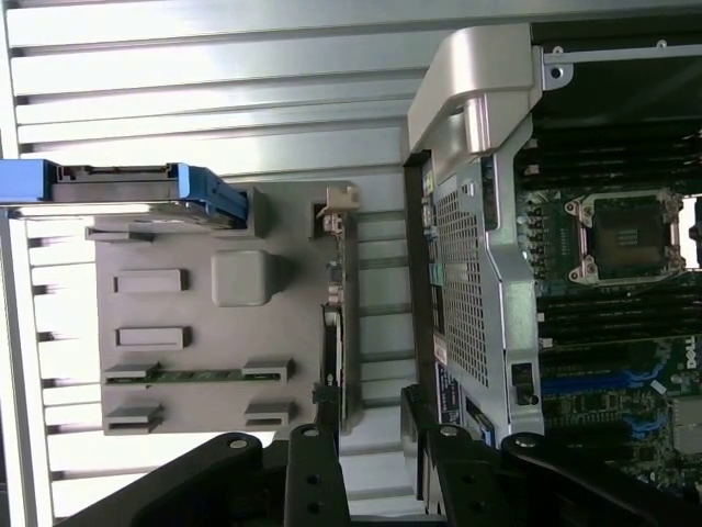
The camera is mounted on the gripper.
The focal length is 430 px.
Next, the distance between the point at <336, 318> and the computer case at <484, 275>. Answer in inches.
4.2 inches.
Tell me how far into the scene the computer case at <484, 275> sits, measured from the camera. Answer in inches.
8.7 inches.
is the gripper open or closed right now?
it looks open, with a gap between its two black fingers.
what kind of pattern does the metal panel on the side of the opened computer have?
it's covered in a grid of lots of tiny holes.
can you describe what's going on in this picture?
a black gripper is held over a ridged, silvery surface with computer hardware on it. on the right is an opened computer with its circuit board showing, and on the left is a grey fixture with raised blocks and slots. a dark part with blue ends sits near the fixture's top left.
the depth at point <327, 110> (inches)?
14.3 inches.
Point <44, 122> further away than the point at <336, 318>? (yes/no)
Yes.
